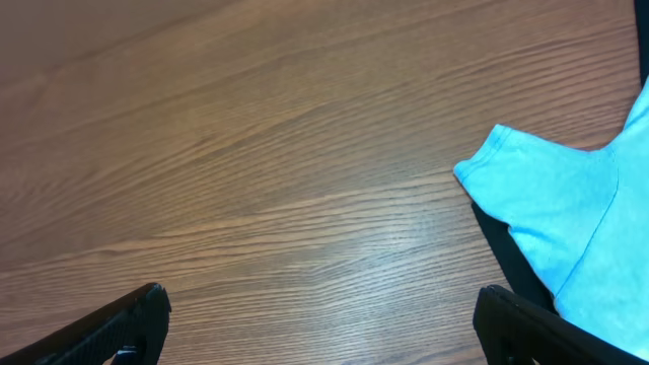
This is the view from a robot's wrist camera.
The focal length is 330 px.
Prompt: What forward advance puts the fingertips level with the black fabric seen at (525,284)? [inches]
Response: 6

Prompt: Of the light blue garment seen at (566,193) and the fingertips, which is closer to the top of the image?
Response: the light blue garment seen at (566,193)

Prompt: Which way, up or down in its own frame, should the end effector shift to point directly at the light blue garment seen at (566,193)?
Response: down

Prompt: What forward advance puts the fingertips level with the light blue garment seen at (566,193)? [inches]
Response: 8

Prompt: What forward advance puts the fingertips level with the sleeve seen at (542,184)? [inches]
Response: 8

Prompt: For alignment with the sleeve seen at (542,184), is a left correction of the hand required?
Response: no

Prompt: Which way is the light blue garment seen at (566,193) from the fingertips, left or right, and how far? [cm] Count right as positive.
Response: 22

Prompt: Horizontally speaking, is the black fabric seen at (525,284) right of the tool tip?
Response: yes

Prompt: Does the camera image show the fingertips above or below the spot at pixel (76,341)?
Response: above

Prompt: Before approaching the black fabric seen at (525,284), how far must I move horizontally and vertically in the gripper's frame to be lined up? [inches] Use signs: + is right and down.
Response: (7, 5)

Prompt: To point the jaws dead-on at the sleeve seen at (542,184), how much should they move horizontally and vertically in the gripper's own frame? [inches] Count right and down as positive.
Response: (8, 2)

